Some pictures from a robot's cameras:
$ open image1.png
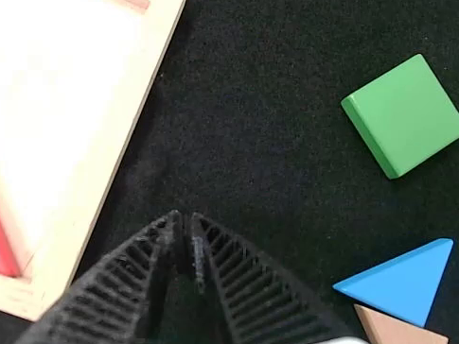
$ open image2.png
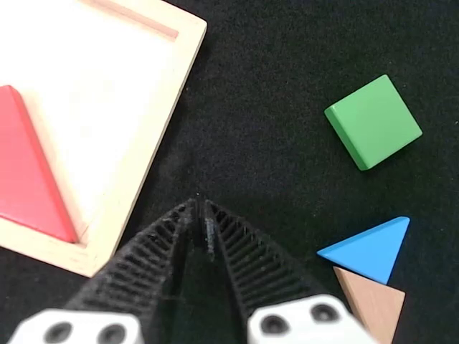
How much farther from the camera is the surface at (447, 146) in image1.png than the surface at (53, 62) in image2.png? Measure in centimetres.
3.0
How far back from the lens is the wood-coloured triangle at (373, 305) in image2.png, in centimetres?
14.9
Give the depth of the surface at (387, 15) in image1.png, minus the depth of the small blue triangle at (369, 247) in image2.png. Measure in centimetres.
2.6
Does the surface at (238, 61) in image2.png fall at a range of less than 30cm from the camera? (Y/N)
Y.
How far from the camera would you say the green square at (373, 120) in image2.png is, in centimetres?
16.0
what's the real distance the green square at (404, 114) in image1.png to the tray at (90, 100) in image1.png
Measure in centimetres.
11.6
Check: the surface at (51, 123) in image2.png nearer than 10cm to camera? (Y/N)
N.
